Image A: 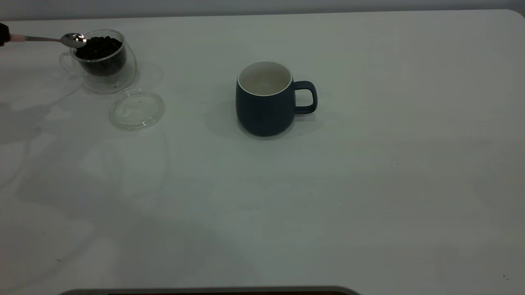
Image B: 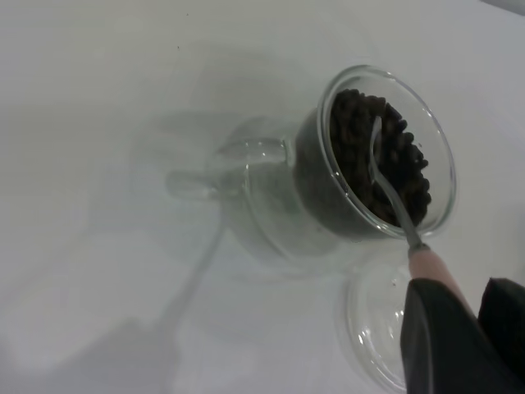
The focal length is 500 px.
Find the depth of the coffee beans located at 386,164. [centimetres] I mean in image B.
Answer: 25.7 centimeters
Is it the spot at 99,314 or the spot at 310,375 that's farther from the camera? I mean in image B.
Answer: the spot at 310,375
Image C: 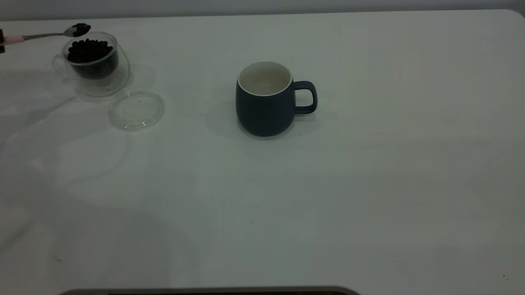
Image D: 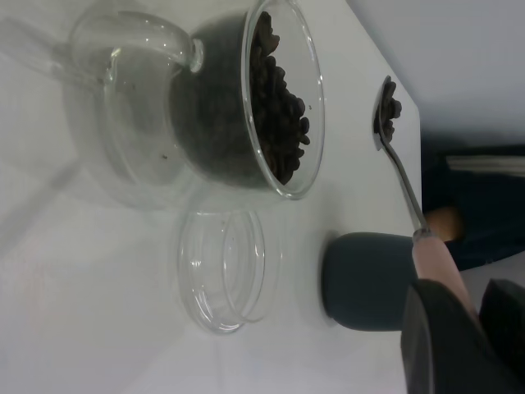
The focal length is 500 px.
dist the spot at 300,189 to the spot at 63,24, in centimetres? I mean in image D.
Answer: 12.3 centimeters
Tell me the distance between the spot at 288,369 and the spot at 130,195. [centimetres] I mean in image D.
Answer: 22.4 centimeters
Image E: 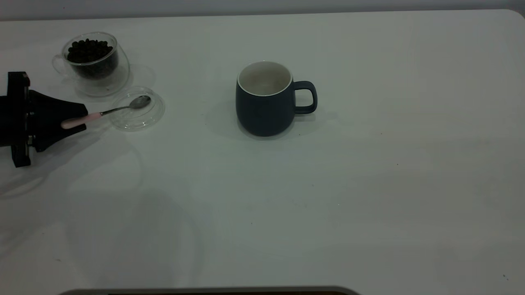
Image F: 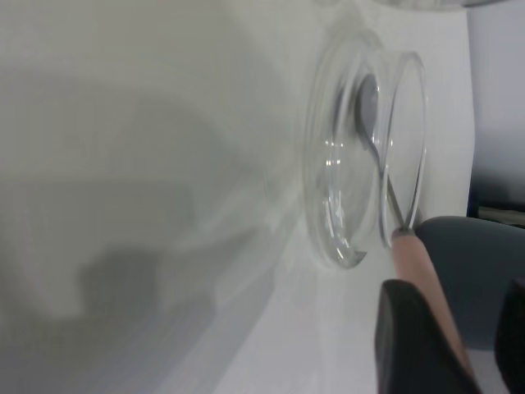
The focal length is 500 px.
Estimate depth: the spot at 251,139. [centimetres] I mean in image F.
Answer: 13.0 centimeters
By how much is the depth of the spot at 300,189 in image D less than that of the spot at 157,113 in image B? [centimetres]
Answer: 3.6 centimeters
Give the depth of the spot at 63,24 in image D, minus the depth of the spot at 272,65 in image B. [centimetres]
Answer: -12.0 centimeters
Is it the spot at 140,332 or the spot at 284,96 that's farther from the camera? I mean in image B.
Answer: the spot at 284,96
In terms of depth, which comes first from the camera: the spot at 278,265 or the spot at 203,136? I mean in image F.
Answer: the spot at 203,136
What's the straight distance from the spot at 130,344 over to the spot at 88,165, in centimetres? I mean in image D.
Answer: 8.7 centimeters
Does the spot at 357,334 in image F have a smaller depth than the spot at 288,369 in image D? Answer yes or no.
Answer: yes
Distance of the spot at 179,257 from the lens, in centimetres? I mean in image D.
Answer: 27.6 centimeters
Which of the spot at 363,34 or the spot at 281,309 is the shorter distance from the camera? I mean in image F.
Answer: the spot at 281,309
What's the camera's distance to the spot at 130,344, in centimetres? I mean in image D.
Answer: 24.0 centimeters
